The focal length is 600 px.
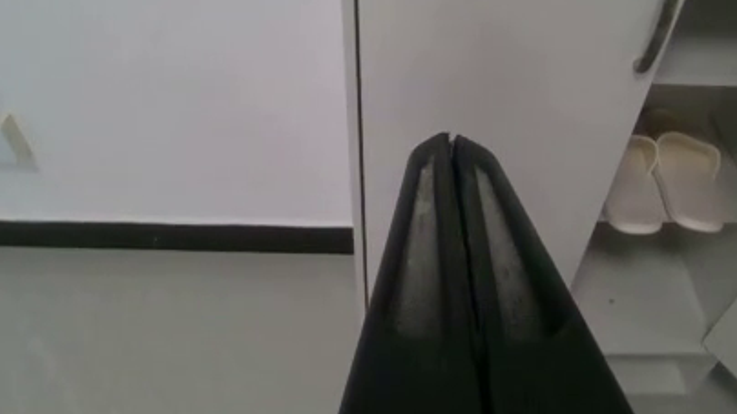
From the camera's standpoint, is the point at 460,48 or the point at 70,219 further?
the point at 70,219

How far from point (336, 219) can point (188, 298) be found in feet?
0.958

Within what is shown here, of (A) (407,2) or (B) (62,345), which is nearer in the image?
(A) (407,2)

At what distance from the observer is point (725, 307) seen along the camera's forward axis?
805 mm

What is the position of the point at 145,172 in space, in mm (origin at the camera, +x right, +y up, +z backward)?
(-365, 58, -1003)

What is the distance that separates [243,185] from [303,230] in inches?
5.61

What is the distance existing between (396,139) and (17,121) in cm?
69.3

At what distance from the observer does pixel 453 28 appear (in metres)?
0.446

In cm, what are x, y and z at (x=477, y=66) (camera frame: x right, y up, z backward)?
(8.7, 11.3, -47.3)

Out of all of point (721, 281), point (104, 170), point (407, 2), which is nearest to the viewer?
point (407, 2)

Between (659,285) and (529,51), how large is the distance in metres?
0.607

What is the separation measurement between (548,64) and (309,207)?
639 millimetres

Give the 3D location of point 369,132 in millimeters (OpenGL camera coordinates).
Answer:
(1, 66, -524)

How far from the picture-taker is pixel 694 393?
95.4cm

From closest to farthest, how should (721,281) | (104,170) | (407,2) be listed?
(407,2) → (721,281) → (104,170)

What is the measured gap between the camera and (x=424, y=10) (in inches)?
17.04

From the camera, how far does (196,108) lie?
0.898 meters

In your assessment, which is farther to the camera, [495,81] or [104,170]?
[104,170]

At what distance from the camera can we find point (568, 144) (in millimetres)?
541

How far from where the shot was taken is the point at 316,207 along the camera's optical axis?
3.448 feet

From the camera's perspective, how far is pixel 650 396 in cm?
95.5

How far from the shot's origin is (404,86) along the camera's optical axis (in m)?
0.487

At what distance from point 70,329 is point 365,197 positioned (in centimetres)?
71.3
